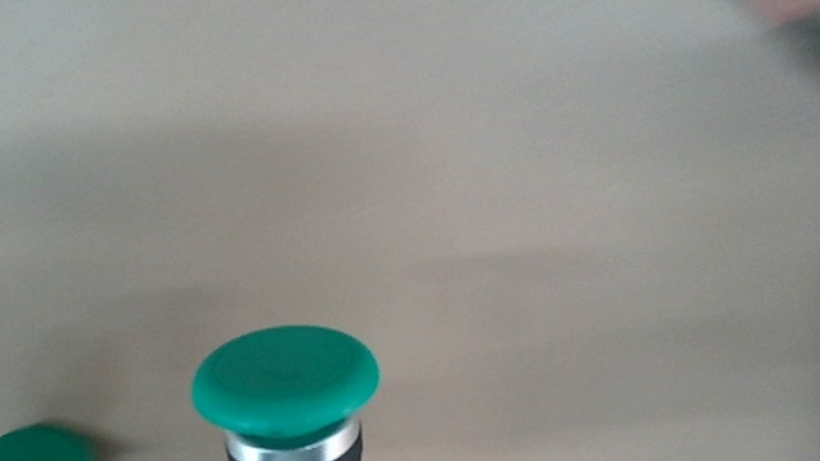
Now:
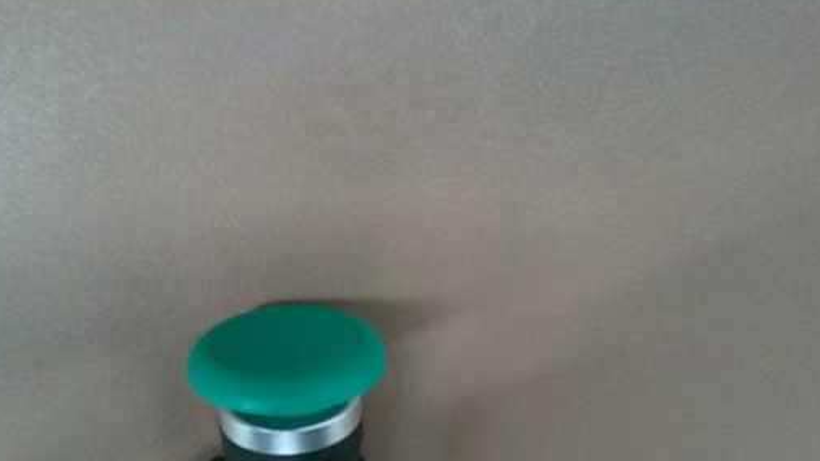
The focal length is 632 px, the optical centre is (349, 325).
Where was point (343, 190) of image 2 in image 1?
[76, 386]
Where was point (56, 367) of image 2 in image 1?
out of view
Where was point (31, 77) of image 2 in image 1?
out of view
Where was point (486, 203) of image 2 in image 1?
[148, 410]
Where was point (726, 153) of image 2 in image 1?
hidden
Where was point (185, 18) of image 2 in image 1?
[6, 295]
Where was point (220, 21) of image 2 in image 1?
[22, 301]
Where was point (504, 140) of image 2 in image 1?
[159, 385]
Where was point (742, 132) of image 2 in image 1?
hidden
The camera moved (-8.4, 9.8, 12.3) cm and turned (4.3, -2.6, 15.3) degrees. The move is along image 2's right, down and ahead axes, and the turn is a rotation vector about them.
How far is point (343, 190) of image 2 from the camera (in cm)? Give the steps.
Match in image 1: (76, 386)
Lens distortion: small
Without the rotation = (76, 386) rotated by (-4.3, 2.6, -15.3) degrees = (137, 498)
Parallax in y = 498 − 190 = 308 px
Pixels from centre = 498 − 325 = 173 px
Depth = (focal length × move down − pixels from centre × move ahead) / parallax = (632 × 9.8 − 173 × 12.3) / 308 = (6193.6 − 2127.9) / 308 = 4065.7 / 308 = 13.2 cm
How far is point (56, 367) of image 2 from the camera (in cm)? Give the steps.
Match in image 1: out of view, so can't triangulate
Depth ≈ 14.1 cm
